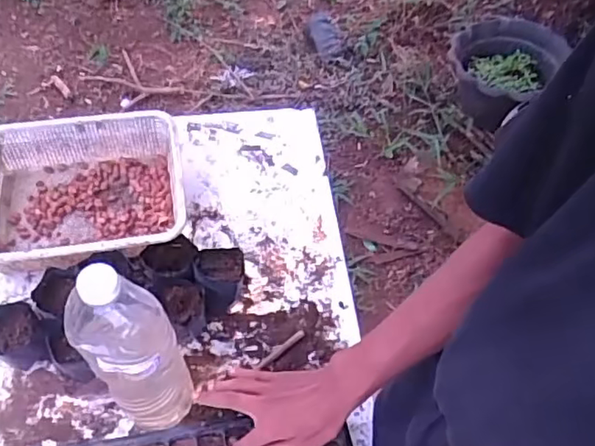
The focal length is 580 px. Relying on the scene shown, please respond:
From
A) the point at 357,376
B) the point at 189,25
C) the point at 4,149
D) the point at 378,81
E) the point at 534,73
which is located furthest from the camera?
the point at 189,25

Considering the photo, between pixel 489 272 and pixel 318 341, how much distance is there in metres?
0.312

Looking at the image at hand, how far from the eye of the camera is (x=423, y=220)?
1.624 metres

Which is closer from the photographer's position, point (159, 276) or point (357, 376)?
point (357, 376)

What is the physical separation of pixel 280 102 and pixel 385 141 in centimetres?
37.6

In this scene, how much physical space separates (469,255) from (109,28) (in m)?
1.909

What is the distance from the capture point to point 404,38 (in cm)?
191.0

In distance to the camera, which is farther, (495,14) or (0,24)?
(0,24)

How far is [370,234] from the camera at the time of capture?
5.368ft

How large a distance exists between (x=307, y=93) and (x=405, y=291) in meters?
0.731

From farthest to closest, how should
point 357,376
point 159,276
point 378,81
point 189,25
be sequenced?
1. point 189,25
2. point 378,81
3. point 159,276
4. point 357,376

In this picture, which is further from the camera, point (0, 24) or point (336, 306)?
point (0, 24)

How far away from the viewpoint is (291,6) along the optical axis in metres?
2.150

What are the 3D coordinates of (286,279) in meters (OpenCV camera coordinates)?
(-0.016, 0.079, 0.807)

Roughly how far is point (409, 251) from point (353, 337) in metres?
0.858

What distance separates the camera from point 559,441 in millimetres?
320

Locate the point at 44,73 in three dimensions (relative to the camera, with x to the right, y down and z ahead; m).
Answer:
(-0.897, -0.528, 2.018)

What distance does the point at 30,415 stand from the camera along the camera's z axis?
2.230 feet

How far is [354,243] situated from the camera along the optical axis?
1612 mm

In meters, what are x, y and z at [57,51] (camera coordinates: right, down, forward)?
(-0.857, -0.614, 2.040)

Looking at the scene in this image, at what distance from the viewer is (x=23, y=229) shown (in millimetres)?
805

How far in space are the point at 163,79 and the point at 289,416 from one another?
5.318ft

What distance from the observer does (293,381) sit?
0.630 meters
